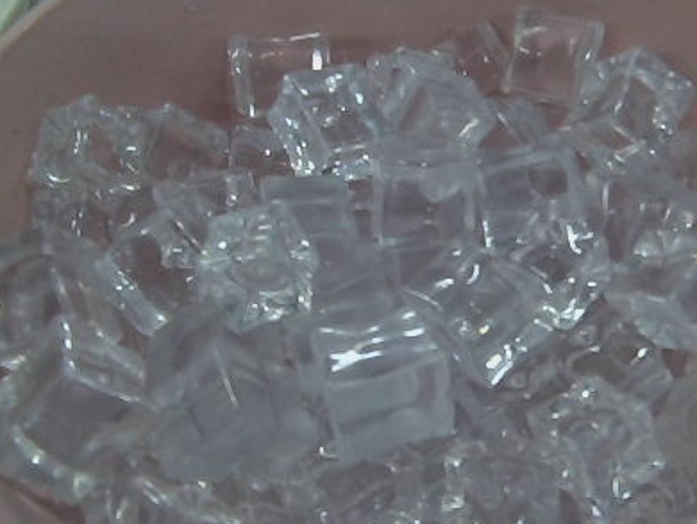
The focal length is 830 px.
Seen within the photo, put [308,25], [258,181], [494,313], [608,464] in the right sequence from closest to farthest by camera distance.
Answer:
1. [608,464]
2. [494,313]
3. [258,181]
4. [308,25]

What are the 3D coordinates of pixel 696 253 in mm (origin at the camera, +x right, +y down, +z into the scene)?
(75, -2, 175)

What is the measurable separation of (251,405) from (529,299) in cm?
6.5

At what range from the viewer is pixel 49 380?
155mm

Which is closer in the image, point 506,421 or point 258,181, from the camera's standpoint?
point 506,421

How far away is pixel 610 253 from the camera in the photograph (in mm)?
186

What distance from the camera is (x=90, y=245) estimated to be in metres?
0.188

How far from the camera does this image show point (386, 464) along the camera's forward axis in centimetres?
16.7

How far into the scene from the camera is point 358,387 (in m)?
0.168

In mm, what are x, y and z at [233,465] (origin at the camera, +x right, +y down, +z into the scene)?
(-22, 39, 162)

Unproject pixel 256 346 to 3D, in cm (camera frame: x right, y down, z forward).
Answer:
(-1.9, 1.7, 17.2)

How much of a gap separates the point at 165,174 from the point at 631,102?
4.64 inches

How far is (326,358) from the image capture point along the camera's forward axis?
171mm

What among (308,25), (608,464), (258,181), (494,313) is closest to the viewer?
(608,464)

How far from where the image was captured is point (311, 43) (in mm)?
235

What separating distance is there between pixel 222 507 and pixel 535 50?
147mm

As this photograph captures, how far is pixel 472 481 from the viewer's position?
0.164 metres

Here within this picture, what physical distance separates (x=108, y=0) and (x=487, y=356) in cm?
12.6

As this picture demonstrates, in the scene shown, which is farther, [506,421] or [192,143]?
[192,143]

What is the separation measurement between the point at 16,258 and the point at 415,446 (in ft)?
0.298

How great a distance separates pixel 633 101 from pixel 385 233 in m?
0.073

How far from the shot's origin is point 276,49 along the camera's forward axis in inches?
9.16

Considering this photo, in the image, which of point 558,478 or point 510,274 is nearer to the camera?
point 558,478
